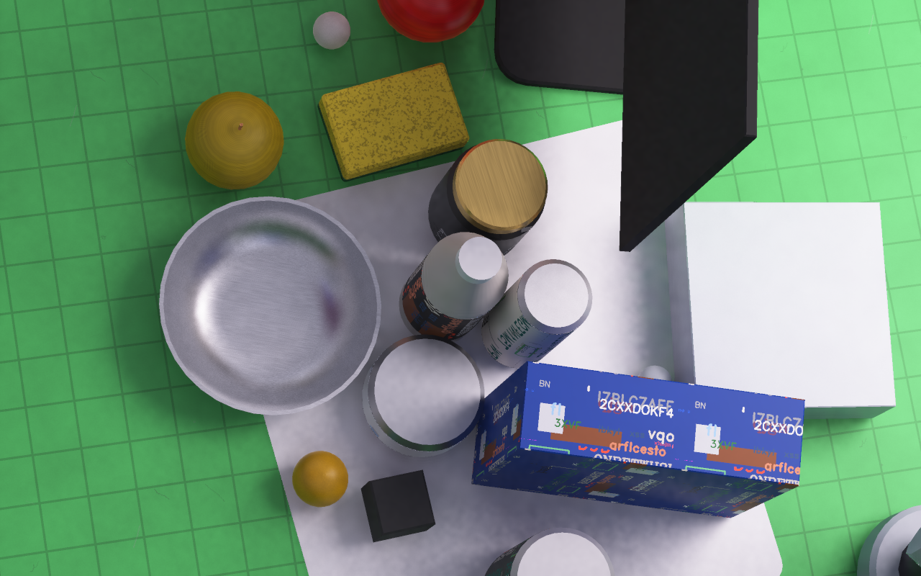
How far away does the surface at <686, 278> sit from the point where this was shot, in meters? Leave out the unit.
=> 2.03
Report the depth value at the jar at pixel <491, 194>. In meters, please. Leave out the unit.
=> 1.96
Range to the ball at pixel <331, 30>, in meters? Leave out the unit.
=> 2.04
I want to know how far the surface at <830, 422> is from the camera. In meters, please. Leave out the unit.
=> 2.08
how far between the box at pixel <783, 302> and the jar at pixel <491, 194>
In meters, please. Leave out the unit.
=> 0.24
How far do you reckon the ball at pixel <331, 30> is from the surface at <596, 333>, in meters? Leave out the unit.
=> 0.30
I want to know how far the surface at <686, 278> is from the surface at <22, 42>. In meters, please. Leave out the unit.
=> 0.51
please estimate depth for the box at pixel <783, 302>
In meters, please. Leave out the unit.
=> 2.04
